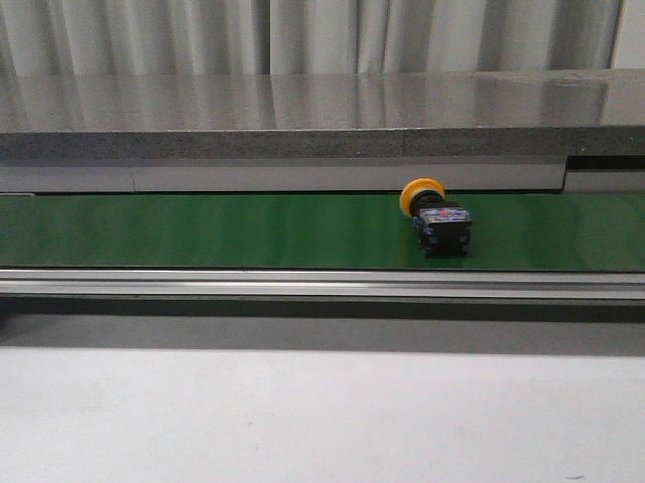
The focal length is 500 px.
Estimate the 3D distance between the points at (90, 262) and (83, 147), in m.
0.365
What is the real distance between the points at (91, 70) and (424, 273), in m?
1.206
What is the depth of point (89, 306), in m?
0.439
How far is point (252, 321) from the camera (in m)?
0.415
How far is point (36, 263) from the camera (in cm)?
37.0
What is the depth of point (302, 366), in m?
0.362
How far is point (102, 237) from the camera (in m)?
0.407
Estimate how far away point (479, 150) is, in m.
0.648
